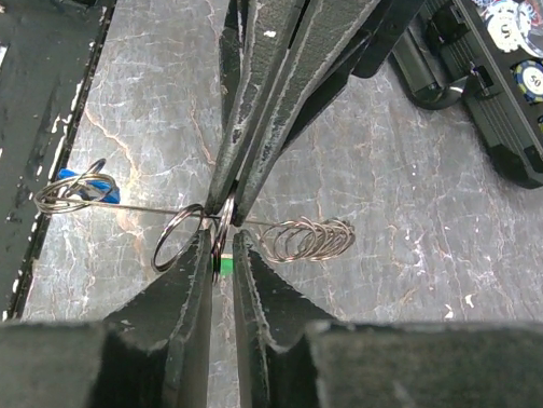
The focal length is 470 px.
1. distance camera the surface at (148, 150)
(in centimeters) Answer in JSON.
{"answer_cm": 35.4}
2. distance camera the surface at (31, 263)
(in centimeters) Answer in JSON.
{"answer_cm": 30.6}
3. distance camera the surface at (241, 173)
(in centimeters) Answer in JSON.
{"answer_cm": 13.4}
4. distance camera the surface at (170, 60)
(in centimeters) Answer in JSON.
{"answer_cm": 37.9}
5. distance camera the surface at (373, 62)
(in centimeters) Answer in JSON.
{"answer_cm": 17.6}
